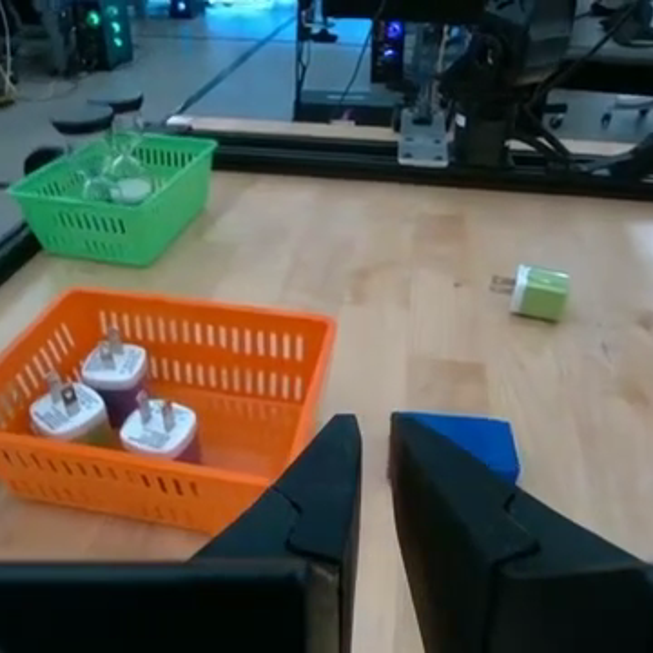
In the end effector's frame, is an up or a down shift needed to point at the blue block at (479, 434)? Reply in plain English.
To aim directly at the blue block at (479, 434), the end effector must shift, in its own frame, down.

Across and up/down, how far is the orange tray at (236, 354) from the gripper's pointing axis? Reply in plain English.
To line the gripper up with the orange tray at (236, 354) in its own frame, it should move 5.4 cm to the left and 6.4 cm down.

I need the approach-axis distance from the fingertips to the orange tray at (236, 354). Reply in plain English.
In the pointing direction, the distance still to close between the jaws and the orange tray at (236, 354) is 19.8 cm.

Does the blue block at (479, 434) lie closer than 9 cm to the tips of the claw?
No.

